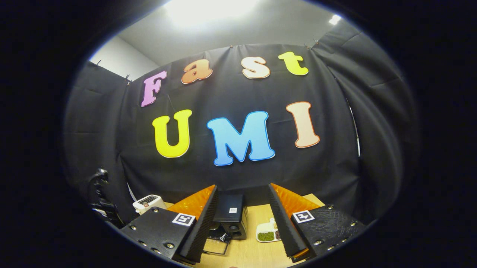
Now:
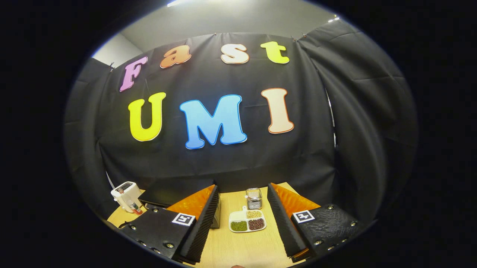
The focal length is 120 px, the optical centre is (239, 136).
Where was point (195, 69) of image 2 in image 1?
[218, 85]
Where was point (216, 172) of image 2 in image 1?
[244, 187]
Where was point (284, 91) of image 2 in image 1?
[308, 104]
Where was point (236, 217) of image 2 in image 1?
[263, 229]
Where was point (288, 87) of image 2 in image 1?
[311, 99]
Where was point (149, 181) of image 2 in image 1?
[176, 195]
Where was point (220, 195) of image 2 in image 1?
[248, 208]
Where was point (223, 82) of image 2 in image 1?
[248, 98]
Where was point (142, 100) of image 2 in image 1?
[167, 117]
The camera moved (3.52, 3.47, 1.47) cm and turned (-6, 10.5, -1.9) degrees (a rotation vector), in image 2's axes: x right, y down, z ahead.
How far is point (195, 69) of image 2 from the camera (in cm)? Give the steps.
Match in image 1: (218, 85)
Lens distortion: too large to triangulate
Estimated depth ≈ 59.6 cm
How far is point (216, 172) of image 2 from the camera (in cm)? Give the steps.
Match in image 1: (244, 187)
Lens distortion: too large to triangulate
Estimated depth ≈ 65.3 cm
